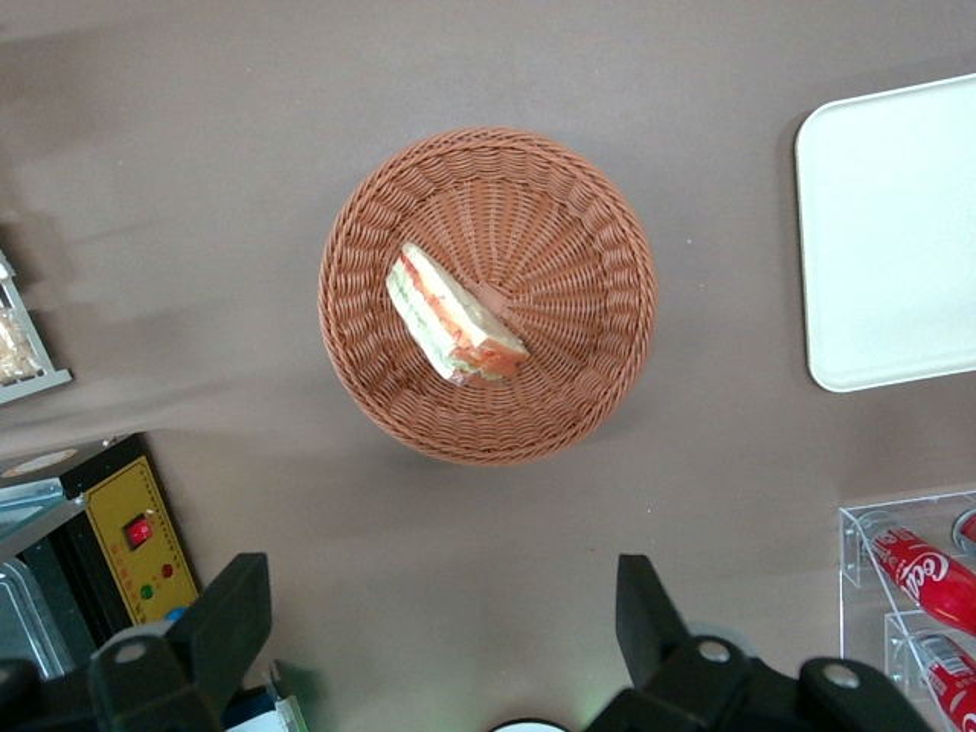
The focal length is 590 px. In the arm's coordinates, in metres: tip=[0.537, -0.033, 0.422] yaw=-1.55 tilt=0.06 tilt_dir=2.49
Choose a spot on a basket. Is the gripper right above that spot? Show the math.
Basket: pixel (529, 227)
Going straight down, the gripper lands at: (489, 356)
Gap right in the image ≈ 0.034 m
Gap up in the image ≈ 0.100 m
Image right, in the arm's axes = (cos(yaw), sin(yaw)) = (cos(-1.55), sin(-1.55)) = (0.021, -1.000)
Image up, in the arm's axes = (-sin(yaw), cos(yaw)) = (1.000, 0.021)
Move = gap right × image right + gap up × image up = 0.034 × (0.021, -1.000) + 0.100 × (1.000, 0.021) = (0.101, -0.032) m
Target = tip + move = (0.537, -0.033) + (0.101, -0.032) = (0.638, -0.065) m
Distance to move = √(0.101² + (-0.032)²) = 0.106 m
Lined up (within 0.02 m)? 0.106 ≥ 0.02, so no
